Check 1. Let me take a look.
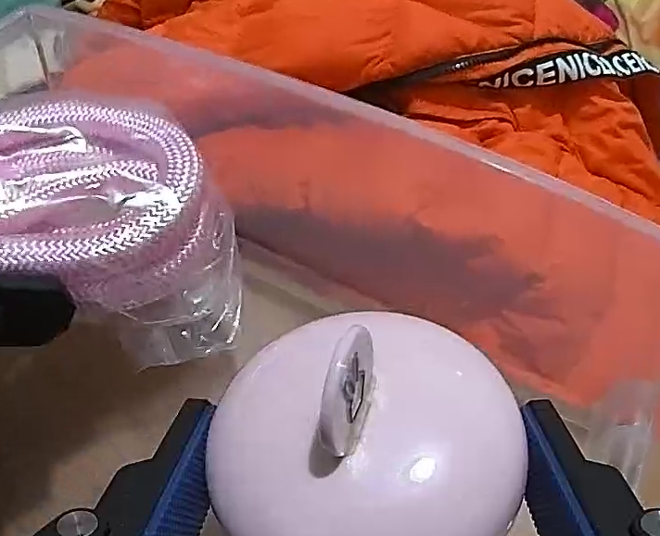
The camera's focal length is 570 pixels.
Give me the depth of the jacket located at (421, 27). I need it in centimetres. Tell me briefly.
Roughly 26.2 cm from the viewpoint.
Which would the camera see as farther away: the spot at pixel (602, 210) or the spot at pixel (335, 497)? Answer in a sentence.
The spot at pixel (602, 210) is further away.
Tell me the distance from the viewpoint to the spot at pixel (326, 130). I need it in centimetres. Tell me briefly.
Somewhere near 14.8 cm.
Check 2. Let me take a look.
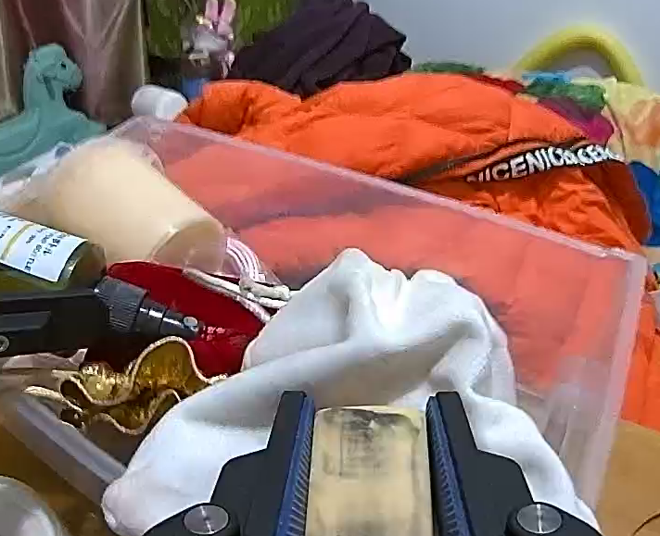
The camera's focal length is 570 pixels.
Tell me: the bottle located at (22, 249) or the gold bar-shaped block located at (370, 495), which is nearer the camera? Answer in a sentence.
The gold bar-shaped block is nearer.
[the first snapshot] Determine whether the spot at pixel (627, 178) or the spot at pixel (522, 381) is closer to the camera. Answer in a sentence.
The spot at pixel (522, 381) is closest.
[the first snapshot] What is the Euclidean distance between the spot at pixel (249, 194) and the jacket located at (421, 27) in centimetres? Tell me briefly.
~14.3 cm
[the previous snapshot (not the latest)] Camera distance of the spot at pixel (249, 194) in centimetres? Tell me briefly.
18.1 cm or so.
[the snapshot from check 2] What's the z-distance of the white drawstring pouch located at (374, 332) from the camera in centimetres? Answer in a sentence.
The depth is 12.2 cm.
